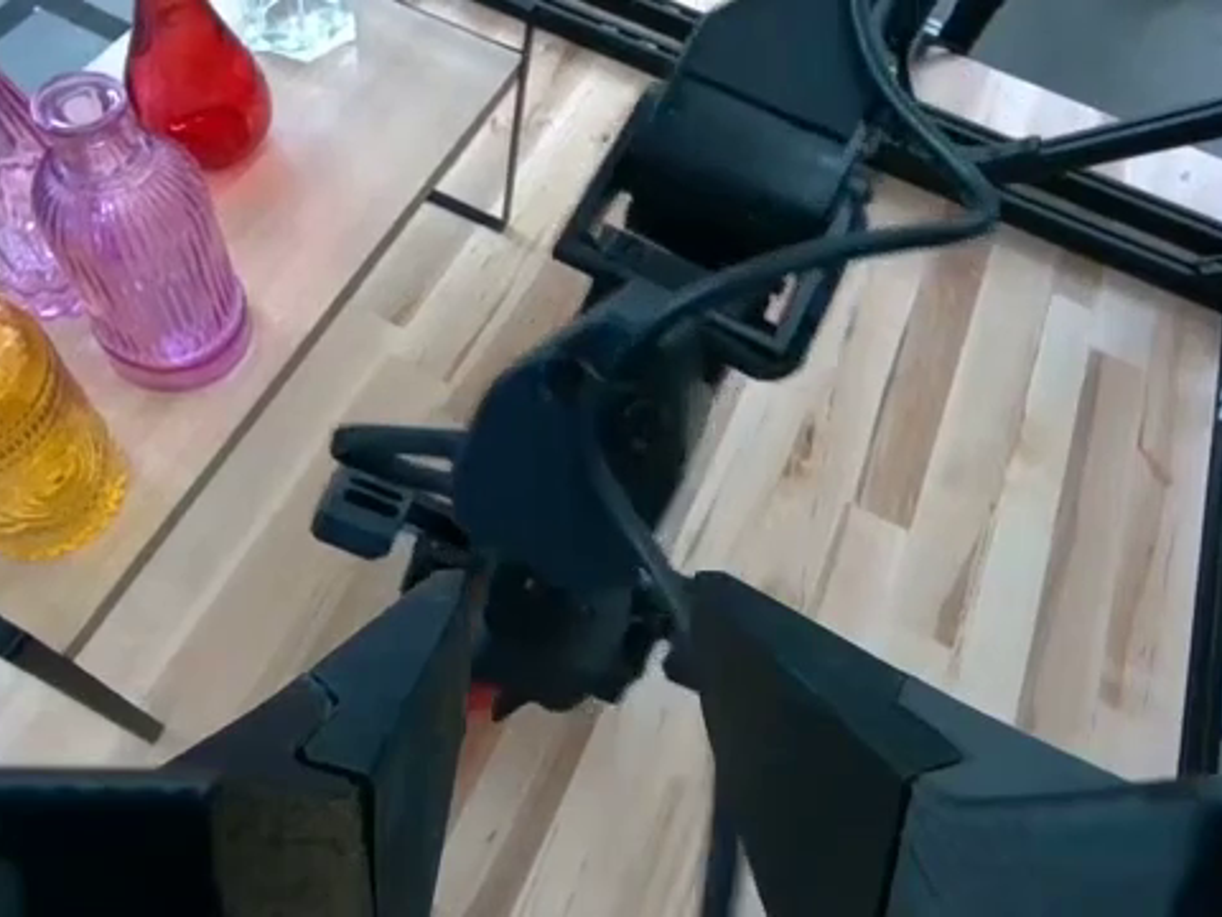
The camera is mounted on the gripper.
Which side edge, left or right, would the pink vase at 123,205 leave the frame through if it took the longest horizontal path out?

right

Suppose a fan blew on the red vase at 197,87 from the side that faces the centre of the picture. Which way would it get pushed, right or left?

left

